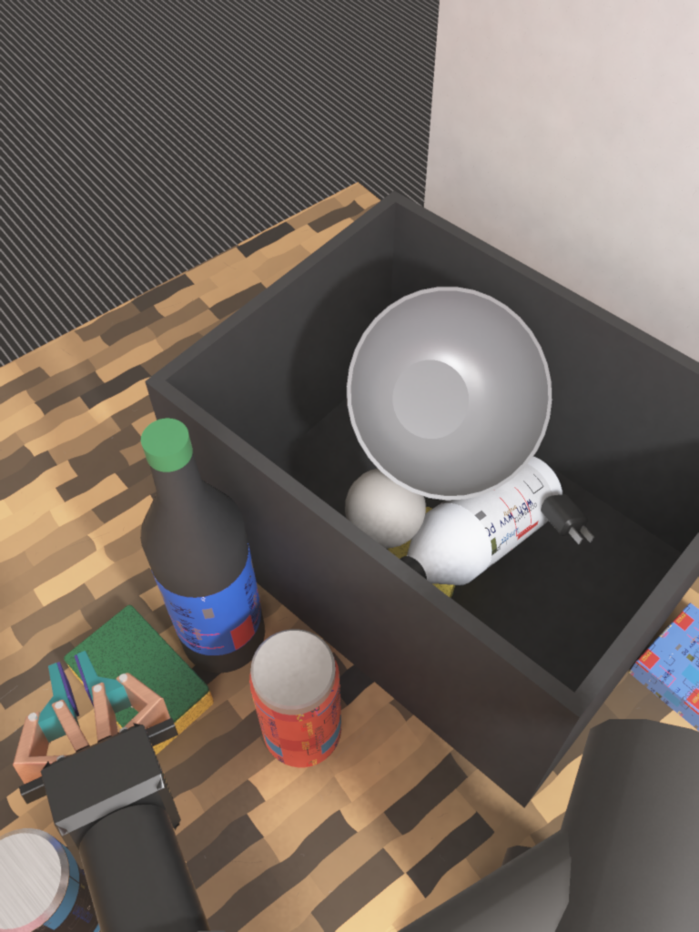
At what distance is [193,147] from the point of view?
2260 mm

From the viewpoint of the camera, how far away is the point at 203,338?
28.59 inches

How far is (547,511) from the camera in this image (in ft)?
2.579

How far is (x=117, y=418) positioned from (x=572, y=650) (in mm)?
516

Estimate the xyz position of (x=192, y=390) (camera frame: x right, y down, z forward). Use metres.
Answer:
(-0.128, -0.061, 0.738)

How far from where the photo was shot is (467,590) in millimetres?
838

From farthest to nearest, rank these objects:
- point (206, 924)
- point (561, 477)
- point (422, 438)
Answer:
point (561, 477) > point (422, 438) > point (206, 924)

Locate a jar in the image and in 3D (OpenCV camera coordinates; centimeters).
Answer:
(297, 697), at (-3.7, 16.4, 64.0)

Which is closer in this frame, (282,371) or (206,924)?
(206,924)

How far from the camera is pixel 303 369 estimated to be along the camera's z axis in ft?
2.823

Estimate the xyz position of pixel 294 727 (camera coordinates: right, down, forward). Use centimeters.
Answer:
(-4.0, 19.1, 66.1)

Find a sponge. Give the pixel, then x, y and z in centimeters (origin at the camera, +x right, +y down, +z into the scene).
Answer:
[146, 663], at (-17.2, 16.8, 76.6)

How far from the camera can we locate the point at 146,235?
2081 mm

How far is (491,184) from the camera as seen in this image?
1170 mm

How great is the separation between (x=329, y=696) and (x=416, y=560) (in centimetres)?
13.2

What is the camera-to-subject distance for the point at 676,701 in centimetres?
76.3

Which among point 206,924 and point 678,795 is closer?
point 678,795

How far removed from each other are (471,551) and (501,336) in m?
0.179

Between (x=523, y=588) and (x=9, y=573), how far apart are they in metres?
0.483
